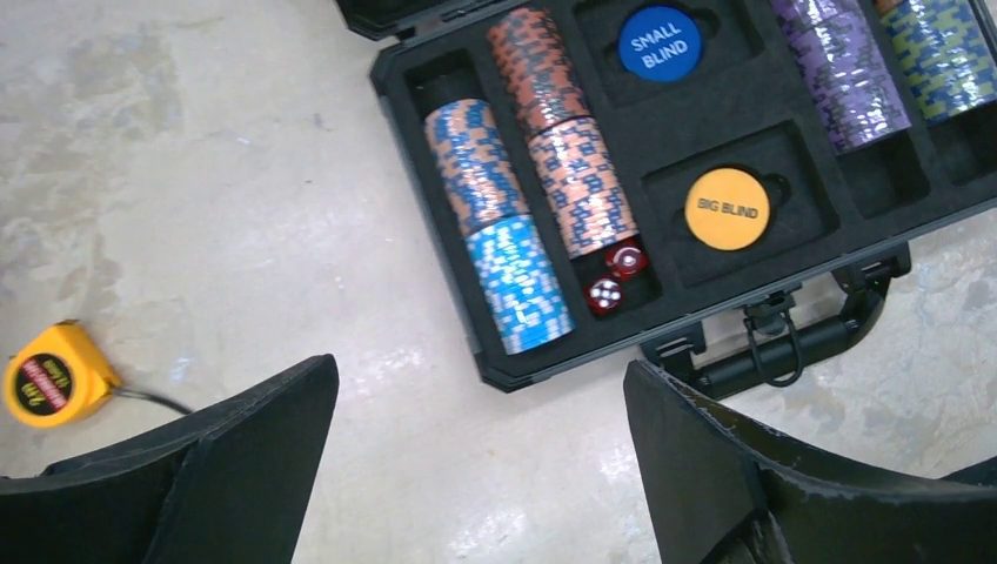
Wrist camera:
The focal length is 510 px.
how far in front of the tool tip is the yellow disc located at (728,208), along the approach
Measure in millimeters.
149 millimeters.
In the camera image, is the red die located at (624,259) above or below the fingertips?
Above.
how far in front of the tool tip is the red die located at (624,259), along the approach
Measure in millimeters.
119 millimeters.
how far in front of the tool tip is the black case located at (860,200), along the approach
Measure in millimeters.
154 millimeters.
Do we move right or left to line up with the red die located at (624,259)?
Right.
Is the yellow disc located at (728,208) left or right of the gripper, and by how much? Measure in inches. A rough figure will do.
Right: 5 inches.
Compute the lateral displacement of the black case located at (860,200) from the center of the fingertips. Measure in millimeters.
Right: 216 millimeters.
